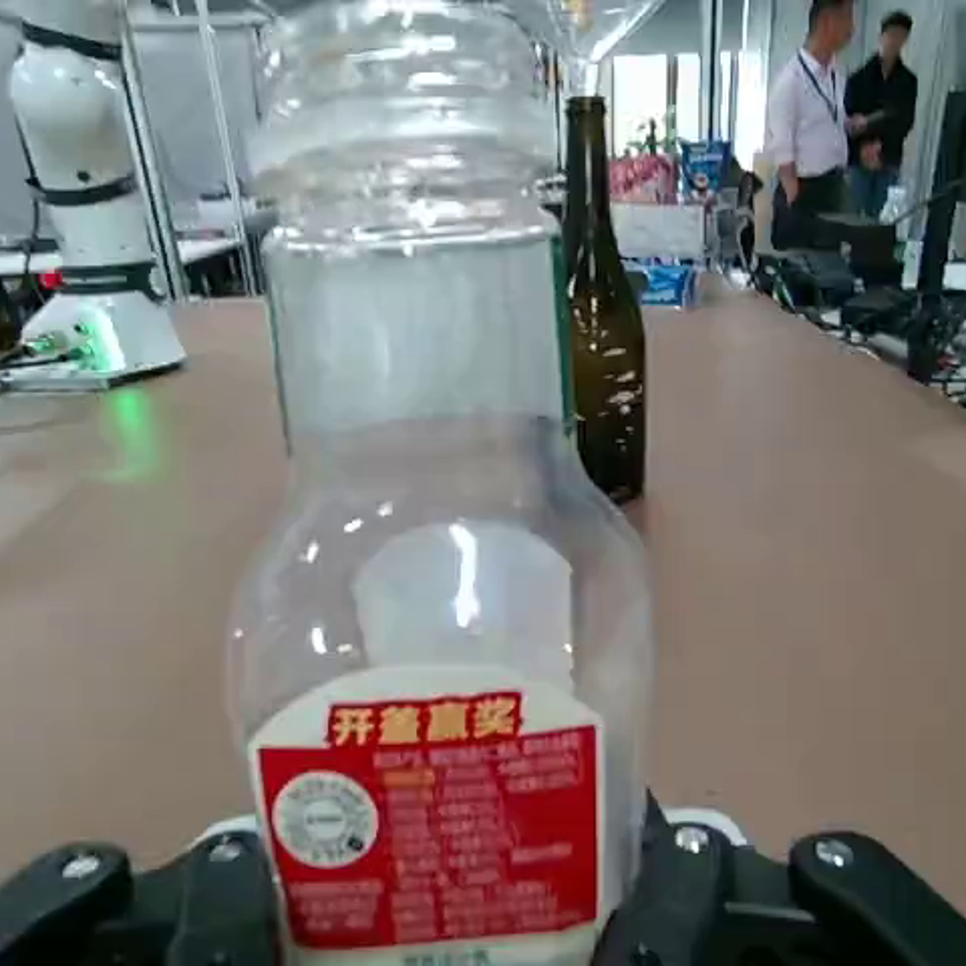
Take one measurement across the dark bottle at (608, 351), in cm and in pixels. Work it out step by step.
True span: about 29.0 cm
Edge pixels: (592, 98), (618, 502)
Apparent span = sqrt((618 - 592)^2 + (502 - 98)^2) = 405 px
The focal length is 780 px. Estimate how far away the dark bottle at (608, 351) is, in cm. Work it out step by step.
Distance = focal length * true span / apparent span = 780 * 29.0 / 405 = 55.9 cm
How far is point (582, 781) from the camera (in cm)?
9.4
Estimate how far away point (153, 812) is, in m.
0.343
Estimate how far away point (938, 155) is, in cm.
124.5
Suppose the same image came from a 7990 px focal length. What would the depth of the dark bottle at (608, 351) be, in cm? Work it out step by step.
Distance = focal length * true span / apparent span = 7990 * 29.0 / 405 = 572.1 cm
